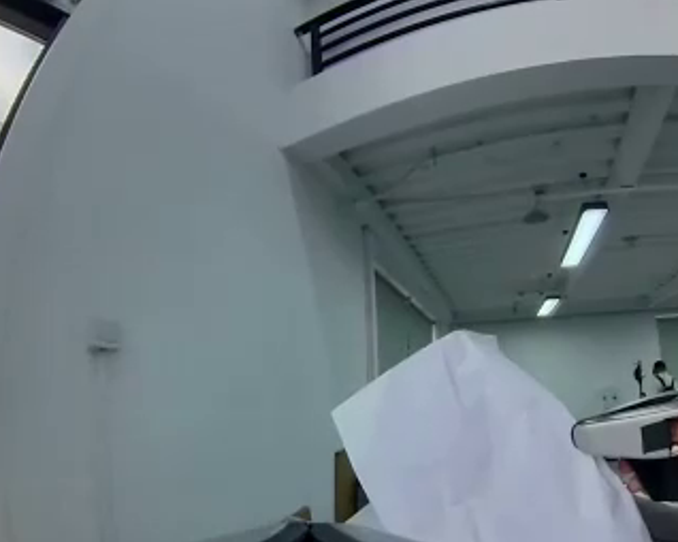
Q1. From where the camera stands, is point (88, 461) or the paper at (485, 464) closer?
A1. Closer: the paper at (485, 464)

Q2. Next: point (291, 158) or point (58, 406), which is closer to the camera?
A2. Point (58, 406) is nearer.

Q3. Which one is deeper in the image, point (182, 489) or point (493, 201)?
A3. It's point (493, 201).

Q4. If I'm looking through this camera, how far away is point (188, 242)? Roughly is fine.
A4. Looks like 1082 mm.

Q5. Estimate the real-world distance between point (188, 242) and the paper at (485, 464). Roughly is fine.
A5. About 1109 mm, straight-line.

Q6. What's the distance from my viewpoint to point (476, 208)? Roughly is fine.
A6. Point (476, 208) sits about 2831 mm away.

